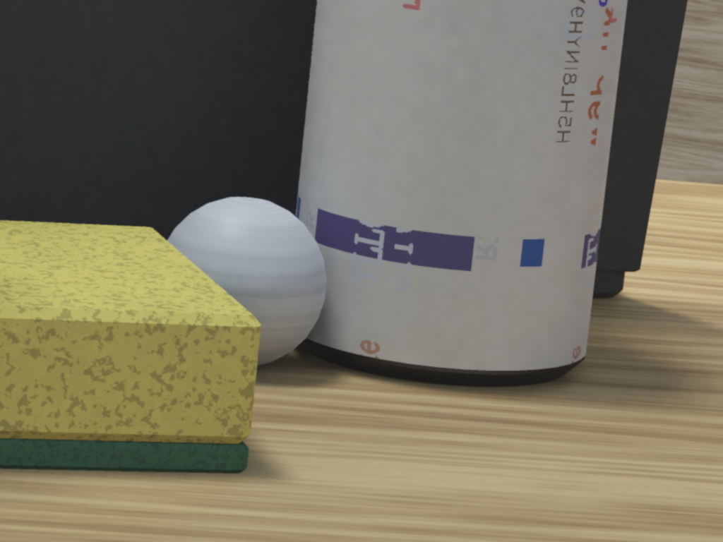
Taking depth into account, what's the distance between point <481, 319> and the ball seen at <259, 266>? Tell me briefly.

About 55 mm apart.

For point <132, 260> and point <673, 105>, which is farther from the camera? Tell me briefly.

Point <673, 105> is deeper.

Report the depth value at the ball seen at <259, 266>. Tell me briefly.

Somewhere near 687 mm.

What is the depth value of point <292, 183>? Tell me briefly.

Point <292, 183> sits about 774 mm away.

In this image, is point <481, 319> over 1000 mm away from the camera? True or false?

false

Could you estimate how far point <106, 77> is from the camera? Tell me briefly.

The camera is 739 mm from point <106, 77>.

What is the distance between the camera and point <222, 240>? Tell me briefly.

The depth is 689 mm.

